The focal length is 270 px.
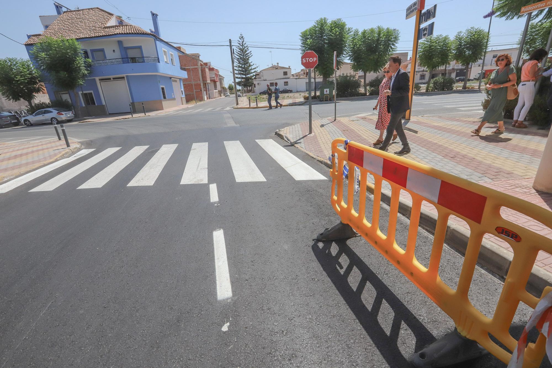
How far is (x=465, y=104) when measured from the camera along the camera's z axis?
1568cm

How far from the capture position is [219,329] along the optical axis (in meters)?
2.14

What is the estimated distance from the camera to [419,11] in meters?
8.98

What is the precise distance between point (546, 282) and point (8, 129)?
3117cm

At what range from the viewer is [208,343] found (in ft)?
6.61

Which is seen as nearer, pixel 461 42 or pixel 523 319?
pixel 523 319

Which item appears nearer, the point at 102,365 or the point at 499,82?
the point at 102,365

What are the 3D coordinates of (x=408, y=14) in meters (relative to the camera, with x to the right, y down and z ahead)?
(4.68, -5.97, 9.63)

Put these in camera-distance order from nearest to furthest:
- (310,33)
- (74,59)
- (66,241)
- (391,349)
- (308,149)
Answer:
(391,349)
(66,241)
(308,149)
(74,59)
(310,33)

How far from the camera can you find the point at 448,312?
6.14ft

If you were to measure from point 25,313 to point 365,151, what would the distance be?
3453 mm

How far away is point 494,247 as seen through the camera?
8.63 feet

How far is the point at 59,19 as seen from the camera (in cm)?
3042

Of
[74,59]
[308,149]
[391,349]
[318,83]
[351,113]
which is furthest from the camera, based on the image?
[318,83]

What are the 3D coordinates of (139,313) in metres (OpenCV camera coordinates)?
(-1.16, 1.10, 2.32)

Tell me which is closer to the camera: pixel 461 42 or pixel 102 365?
pixel 102 365

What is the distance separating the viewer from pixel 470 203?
165 centimetres

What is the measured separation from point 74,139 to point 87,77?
66.4 ft

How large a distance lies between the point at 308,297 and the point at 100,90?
34462 mm

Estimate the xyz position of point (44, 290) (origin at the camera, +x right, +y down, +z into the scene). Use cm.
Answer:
(-230, 105, 271)

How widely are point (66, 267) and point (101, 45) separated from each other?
111 feet

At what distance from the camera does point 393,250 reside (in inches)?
94.7

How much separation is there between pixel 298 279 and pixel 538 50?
26.7ft
